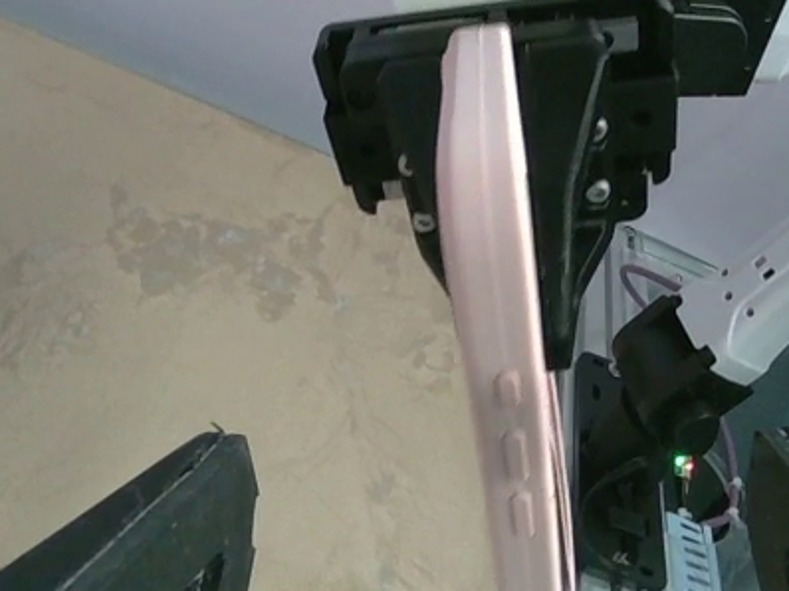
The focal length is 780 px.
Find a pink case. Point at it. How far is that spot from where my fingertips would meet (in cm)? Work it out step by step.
Where the fingertips would meet: pixel (498, 473), depth ≈ 9.5 cm
Pink case: pixel (482, 191), depth ≈ 10.8 cm
Forward = object depth - fingertip depth = 10.8 - 9.5 = 1.3 cm
Right of the fingertips ≈ -0.2 cm
Down from the fingertips ≈ -3.5 cm
Straight-line distance = sqrt(forward^2 + right^2 + down^2) = sqrt(1.3^2 + (-0.2)^2 + (-3.5)^2) = 3.7 cm
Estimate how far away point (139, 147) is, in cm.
65.3
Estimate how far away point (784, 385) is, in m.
0.775
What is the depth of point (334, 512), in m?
0.478
